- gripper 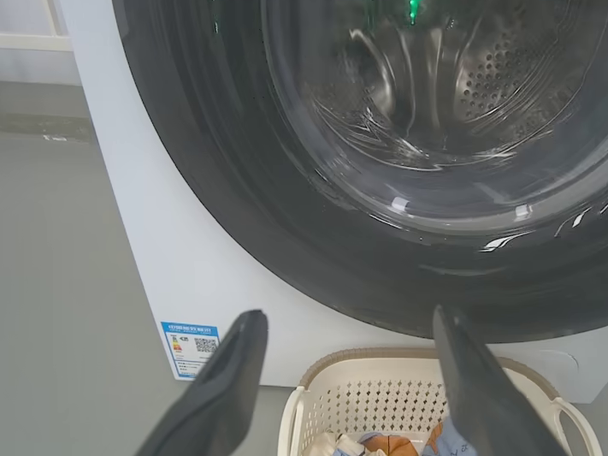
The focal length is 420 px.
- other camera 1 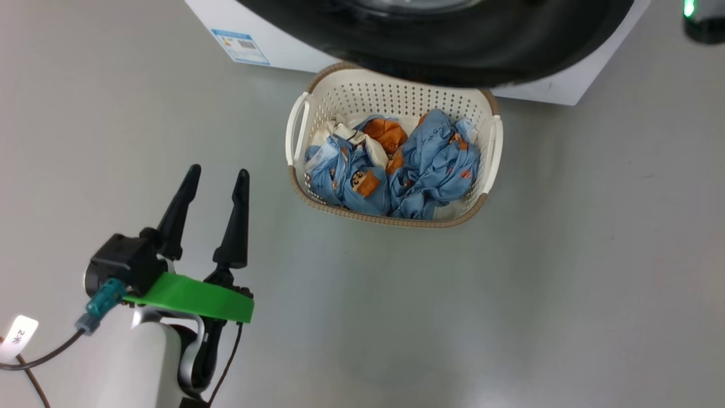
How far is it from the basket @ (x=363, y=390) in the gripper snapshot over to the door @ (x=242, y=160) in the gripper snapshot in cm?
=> 30.6 centimetres
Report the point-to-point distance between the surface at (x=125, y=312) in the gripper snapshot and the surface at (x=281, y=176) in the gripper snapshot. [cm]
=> 44.9 centimetres
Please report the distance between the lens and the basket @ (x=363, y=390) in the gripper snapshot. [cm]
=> 49.3 centimetres
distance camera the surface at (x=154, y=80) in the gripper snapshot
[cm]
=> 32.0 centimetres
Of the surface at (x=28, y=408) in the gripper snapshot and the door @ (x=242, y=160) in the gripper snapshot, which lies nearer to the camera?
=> the door @ (x=242, y=160) in the gripper snapshot
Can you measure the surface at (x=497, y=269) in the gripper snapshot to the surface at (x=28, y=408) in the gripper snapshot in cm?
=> 58.0 centimetres
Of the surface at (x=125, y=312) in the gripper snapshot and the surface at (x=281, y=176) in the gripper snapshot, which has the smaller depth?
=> the surface at (x=281, y=176) in the gripper snapshot
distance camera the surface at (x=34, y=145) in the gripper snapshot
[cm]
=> 117.0 centimetres
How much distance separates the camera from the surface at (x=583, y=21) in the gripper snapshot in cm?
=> 31.4 centimetres
